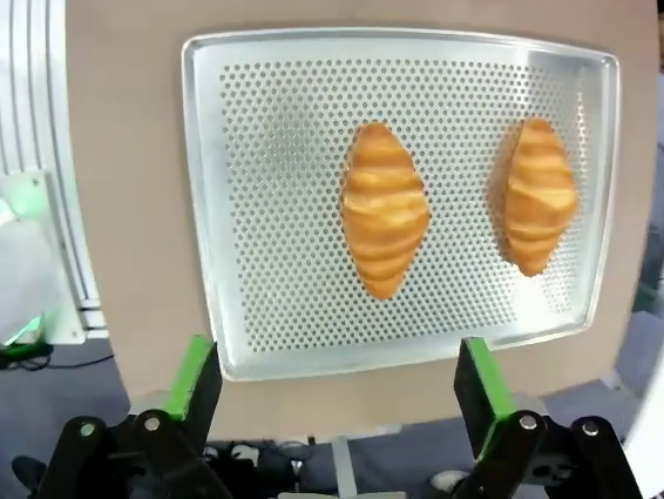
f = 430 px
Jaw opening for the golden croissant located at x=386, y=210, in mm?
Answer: 65
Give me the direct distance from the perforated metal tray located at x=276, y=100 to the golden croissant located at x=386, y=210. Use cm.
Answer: 12.3
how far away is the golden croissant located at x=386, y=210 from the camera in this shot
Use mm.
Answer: 314
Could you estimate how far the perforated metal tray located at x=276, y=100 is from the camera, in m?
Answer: 0.325
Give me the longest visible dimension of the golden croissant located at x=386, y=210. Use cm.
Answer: 13.1
